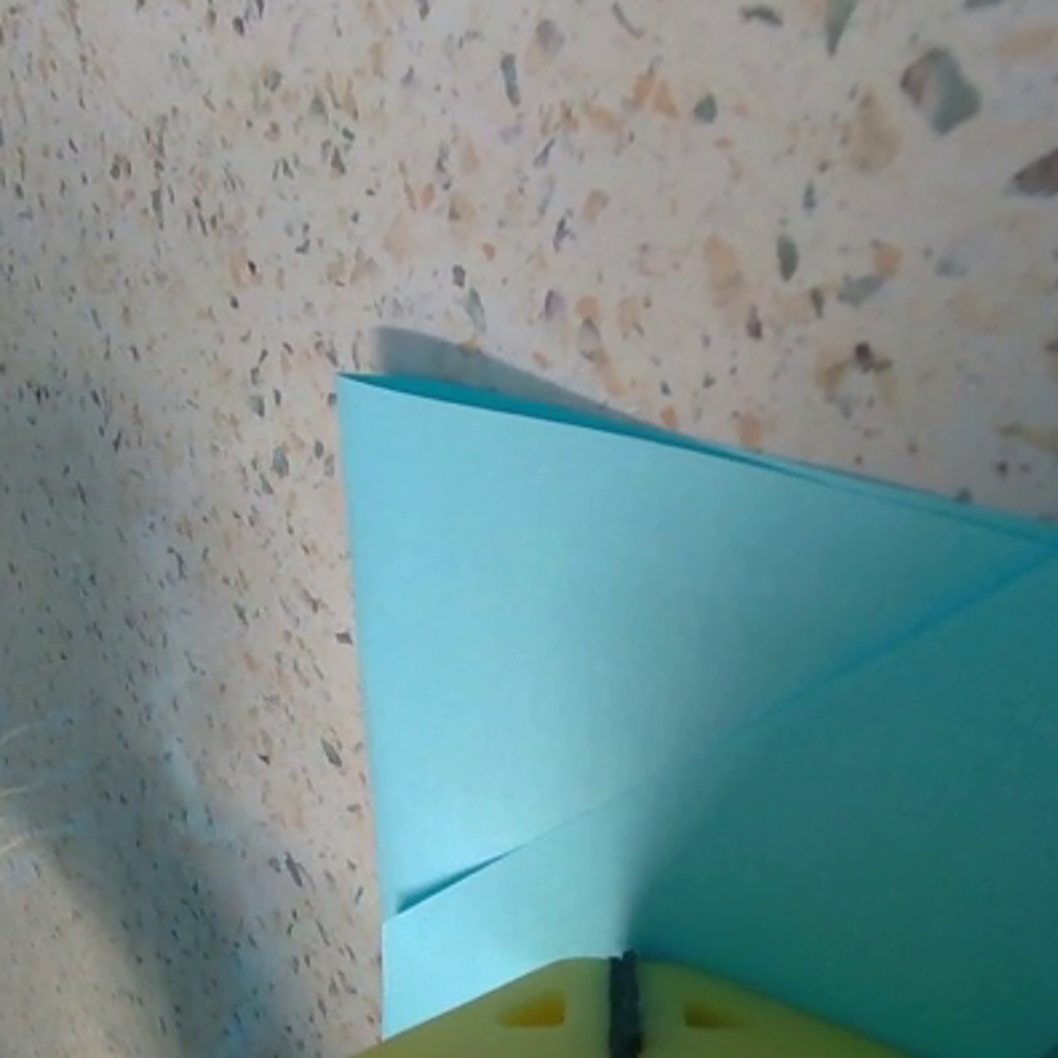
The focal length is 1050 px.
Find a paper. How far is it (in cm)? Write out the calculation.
Pixel: (947, 856)
Endpoints: (838, 680), (1042, 1055)
Size in the image = sqrt((1042 - 838)^2 + (1055 - 680)^2) = 427 px
Physical size: about 2.7 cm
Depth = focal length * physical size / size in the image = 1050 * 2.7 / 427 = 6.6 cm
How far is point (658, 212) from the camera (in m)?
0.07
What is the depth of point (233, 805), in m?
0.15
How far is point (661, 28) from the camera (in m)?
0.07
